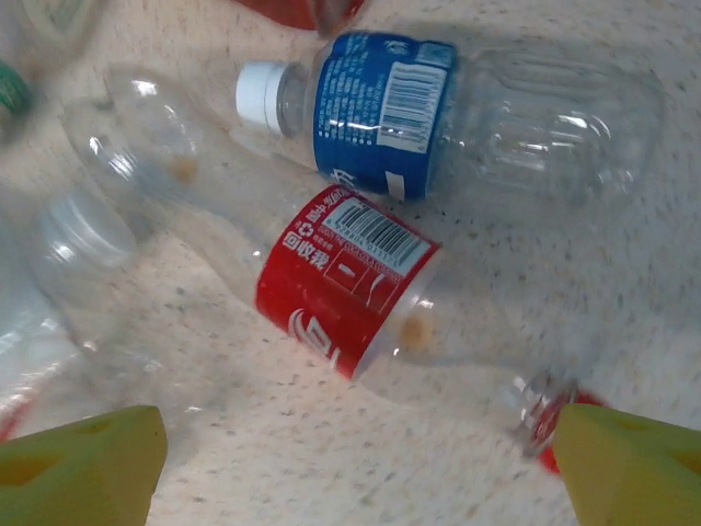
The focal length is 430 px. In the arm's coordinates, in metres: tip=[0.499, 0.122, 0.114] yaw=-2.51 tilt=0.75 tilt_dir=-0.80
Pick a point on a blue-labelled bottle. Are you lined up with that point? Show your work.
Blue-labelled bottle: at (438, 99)
Going straight down, the gripper lands at: (387, 408)
Offset right in the picture: about 0.025 m
Offset up in the picture: about 0.104 m
Picture right, in the arm's axes = (cos(yaw), sin(yaw)) = (cos(-2.51), sin(-2.51)) = (-0.807, -0.590)
Picture up, in the arm's axes = (-sin(yaw), cos(yaw)) = (0.590, -0.807)
Move = offset right * picture right + offset up * picture up = 0.025 * (-0.807, -0.590) + 0.104 * (0.590, -0.807) = (0.041, -0.099) m
Goal = tip + move = (0.499, 0.122) + (0.041, -0.099) = (0.540, 0.023) m
Length of the move = sqrt(0.041^2 + (-0.099)^2) = 0.107 m
Lined up (within 0.02 m)? 0.107 >= 0.02, so no
